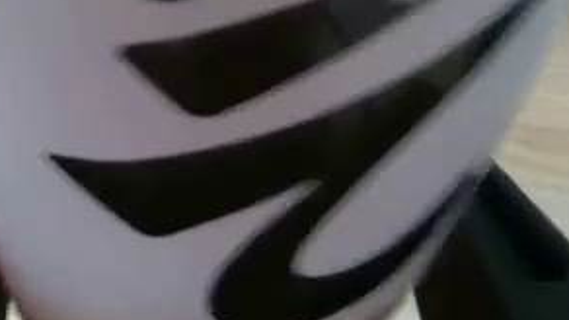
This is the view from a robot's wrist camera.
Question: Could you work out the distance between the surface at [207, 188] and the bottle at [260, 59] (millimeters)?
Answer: ~14 millimeters

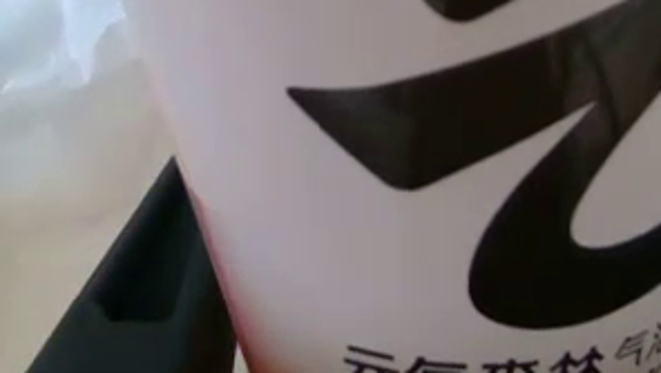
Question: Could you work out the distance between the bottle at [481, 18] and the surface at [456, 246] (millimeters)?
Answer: ~20 millimeters

